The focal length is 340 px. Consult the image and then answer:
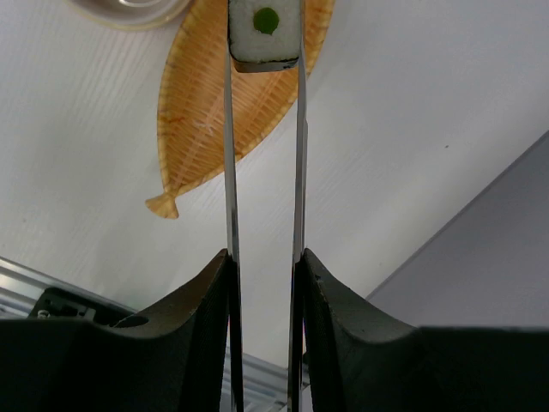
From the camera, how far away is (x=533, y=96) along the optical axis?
354mm

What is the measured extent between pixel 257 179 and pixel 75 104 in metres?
0.18

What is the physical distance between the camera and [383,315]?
0.08 metres

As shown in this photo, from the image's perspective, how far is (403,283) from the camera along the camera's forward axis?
0.46 meters

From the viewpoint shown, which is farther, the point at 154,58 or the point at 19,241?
the point at 19,241

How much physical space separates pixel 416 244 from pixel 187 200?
293 mm

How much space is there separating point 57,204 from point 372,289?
0.40 meters

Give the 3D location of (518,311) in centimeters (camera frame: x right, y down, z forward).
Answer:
(25.7, 10.7, 34.9)

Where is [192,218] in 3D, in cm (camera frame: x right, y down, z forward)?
(-9.0, 1.0, 37.2)

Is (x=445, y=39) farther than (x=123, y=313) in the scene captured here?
No

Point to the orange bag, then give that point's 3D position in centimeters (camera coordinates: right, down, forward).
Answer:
(202, 103), at (-6.5, -9.6, 30.6)

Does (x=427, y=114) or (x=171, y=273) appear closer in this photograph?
(x=427, y=114)

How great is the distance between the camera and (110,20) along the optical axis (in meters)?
0.23

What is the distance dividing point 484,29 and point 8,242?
0.53 meters

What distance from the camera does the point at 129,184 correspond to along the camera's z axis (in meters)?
0.34

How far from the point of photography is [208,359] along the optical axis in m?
0.09

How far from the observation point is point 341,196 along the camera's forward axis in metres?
0.38

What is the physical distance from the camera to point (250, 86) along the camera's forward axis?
30.3 centimetres
